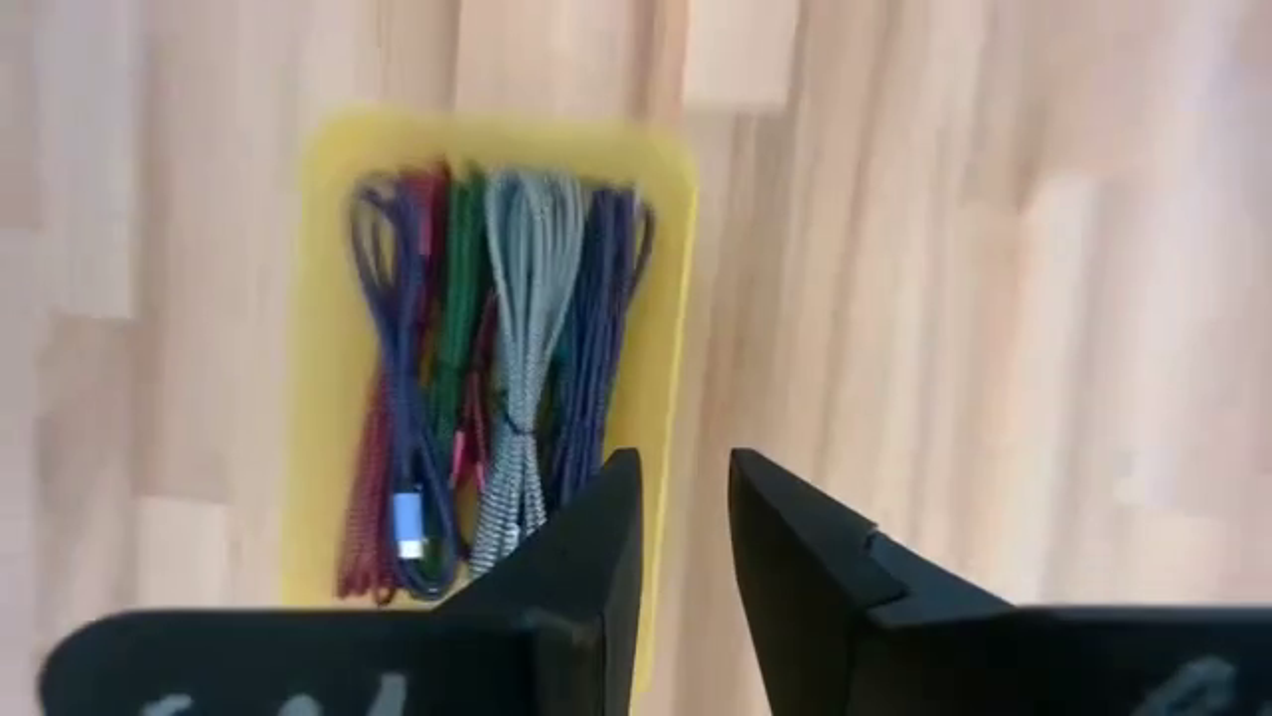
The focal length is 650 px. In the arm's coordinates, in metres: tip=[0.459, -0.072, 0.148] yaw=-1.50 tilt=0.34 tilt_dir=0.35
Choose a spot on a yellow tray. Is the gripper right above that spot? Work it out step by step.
Yellow tray: at (378, 140)
Where the gripper would land: (692, 401)
Offset right in the picture ≈ -0.122 m
Offset up in the picture ≈ 0.101 m
Picture right, in the arm's axes = (cos(yaw), sin(yaw)) = (cos(-1.50), sin(-1.50)) = (0.071, -0.997)
Picture up, in the arm's axes = (-sin(yaw), cos(yaw)) = (0.997, 0.071)
Move = offset right × picture right + offset up × picture up = -0.122 × (0.071, -0.997) + 0.101 × (0.997, 0.071) = (0.092, 0.129) m
New position = tip + move = (0.459, -0.072) + (0.092, 0.129) = (0.551, 0.057) m
Distance to move = √(0.092² + 0.129²) = 0.158 m
Lined up (within 0.02 m)? 0.158 ≥ 0.02, so no
